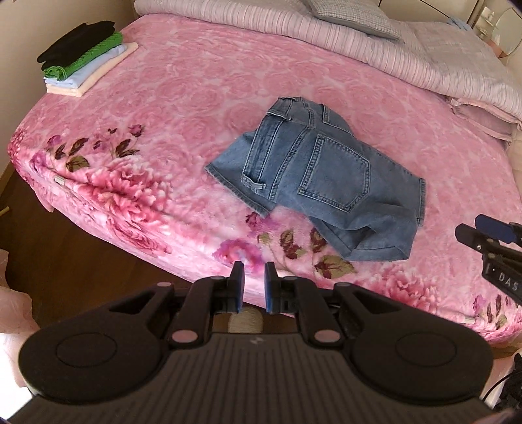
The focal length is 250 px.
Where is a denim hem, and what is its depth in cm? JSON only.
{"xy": [209, 168], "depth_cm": 50.8}
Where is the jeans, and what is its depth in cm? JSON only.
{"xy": [303, 161], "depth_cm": 42.9}
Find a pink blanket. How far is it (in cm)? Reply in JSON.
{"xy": [118, 158], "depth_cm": 49.9}
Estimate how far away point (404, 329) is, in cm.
5.9
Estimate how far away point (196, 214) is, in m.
0.47
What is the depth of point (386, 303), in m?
0.08
